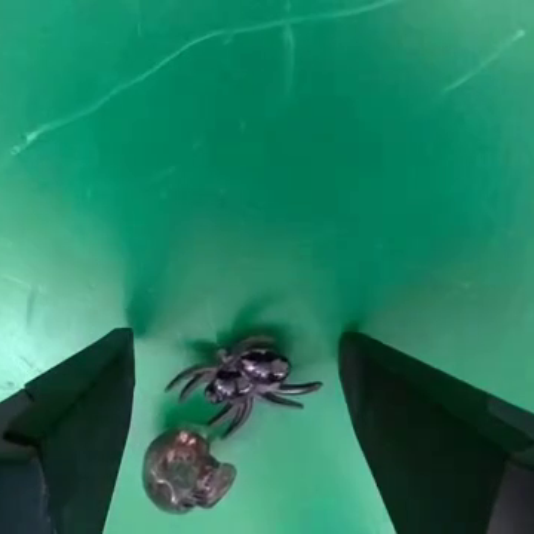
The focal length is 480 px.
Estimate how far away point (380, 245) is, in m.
0.089
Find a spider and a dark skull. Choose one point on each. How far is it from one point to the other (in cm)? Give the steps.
Spider: pixel (241, 377), depth ≈ 10.5 cm
Dark skull: pixel (189, 467), depth ≈ 10.8 cm
Difference across the image ≈ 2.4 cm
Depth difference = 10.8 − 10.5 = 0.3 cm
Distance = √(difference across the image² + depth difference²) = √(2.4² + 0.3²) = 2.4 cm
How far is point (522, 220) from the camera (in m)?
0.082
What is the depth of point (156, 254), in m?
0.099
